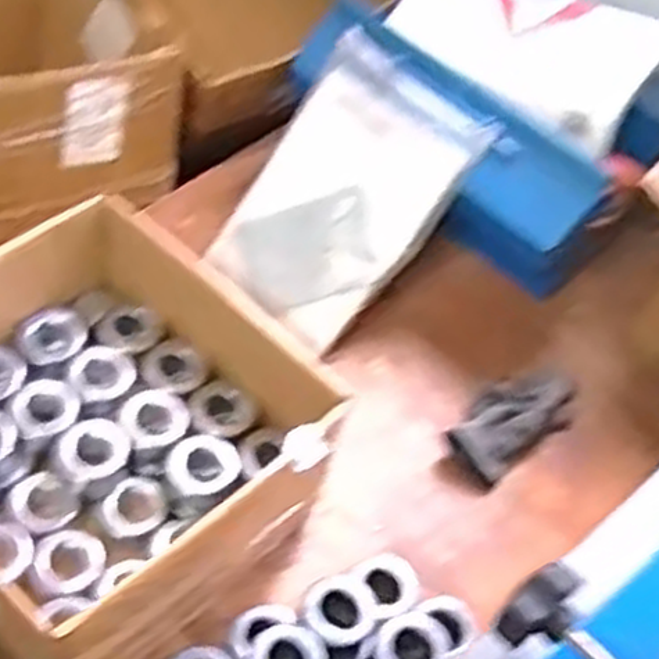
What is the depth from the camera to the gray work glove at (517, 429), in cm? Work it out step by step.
Edges: (458, 465), (562, 374)
Actual size across the view ≈ 13.8 cm
Size in the image = √((562 − 458)² + (465 − 374)²) = 138 px
Focal length ≈ 1000 px
Depth = focal length × actual size / size in the image = 1000 × 13.8 / 138 = 100.0 cm
